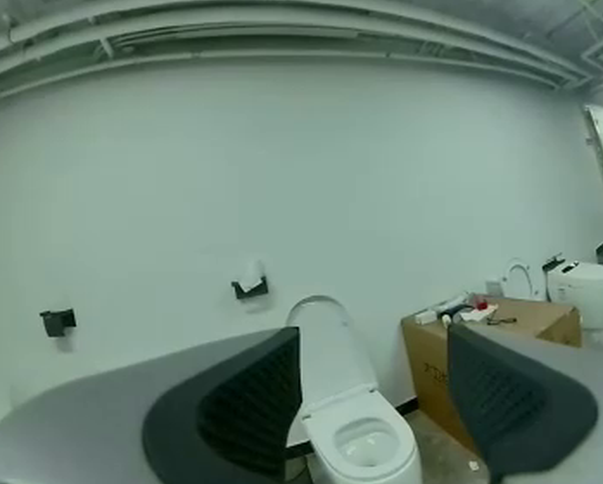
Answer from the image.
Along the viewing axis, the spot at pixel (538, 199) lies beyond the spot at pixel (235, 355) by 1.70 m.
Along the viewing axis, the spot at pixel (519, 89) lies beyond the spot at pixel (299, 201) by 0.34 m.
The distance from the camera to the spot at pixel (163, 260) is 1.45 m.
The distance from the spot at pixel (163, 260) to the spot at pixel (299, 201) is 0.83 m.
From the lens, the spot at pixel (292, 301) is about 1.51 m away.
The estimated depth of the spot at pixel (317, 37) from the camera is 1.59 m.
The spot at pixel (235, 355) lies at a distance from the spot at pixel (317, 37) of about 2.14 m.
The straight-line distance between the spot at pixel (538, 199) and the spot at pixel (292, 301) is 2.38 m.
